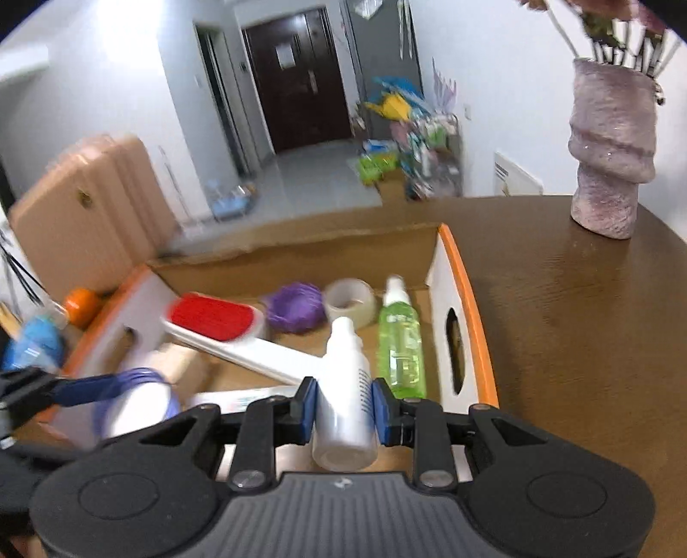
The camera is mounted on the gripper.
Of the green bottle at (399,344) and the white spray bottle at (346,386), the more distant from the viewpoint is the green bottle.
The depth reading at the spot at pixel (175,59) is 1.824m.
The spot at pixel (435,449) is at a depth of 0.073m.
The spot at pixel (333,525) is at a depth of 0.047m.
